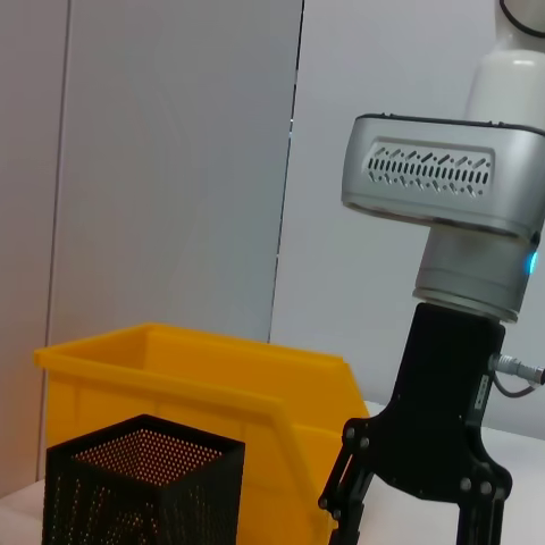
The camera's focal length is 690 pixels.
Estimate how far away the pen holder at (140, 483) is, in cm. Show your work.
True size ≈ 9.7 cm
Edges: (45, 480), (242, 480)
Size in the image = 242 - 45 = 197 px
Depth = focal length × true size / size in the image = 690 × 9.7 / 197 = 34.0 cm
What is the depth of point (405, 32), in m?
0.840
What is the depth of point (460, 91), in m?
0.829
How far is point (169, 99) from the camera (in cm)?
63.8
